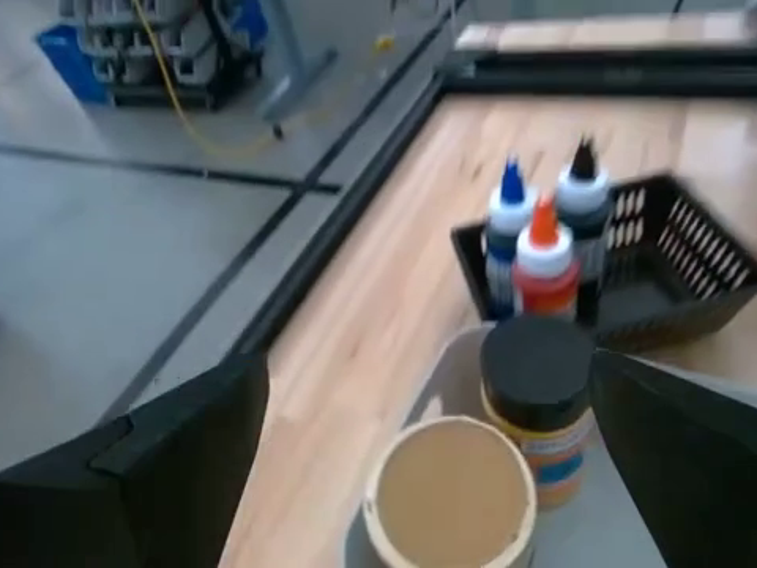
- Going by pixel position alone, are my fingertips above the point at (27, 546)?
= yes
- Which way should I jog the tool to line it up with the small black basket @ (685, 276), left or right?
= right
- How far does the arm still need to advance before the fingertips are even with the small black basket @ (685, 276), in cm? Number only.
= 21.9
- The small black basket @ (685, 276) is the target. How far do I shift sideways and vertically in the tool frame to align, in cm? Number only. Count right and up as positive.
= (18.5, -5.1)
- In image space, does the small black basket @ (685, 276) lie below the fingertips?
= no
